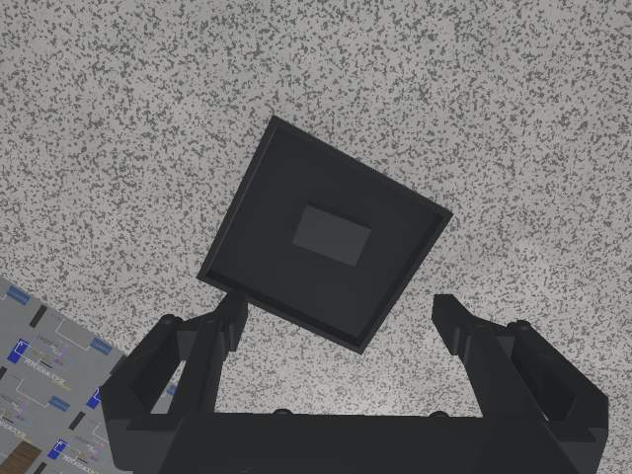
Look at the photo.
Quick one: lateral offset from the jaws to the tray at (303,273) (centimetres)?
Probably 2.0 centimetres to the left.
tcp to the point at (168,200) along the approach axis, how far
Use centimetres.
Looks like 10.9 centimetres.
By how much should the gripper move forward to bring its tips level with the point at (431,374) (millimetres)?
About 108 millimetres, forward only.
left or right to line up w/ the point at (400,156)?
Looks like right.
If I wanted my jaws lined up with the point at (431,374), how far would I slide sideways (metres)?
Estimate: 0.080 metres to the right.
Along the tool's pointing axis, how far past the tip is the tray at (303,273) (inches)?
4.2 inches from the fingertips.
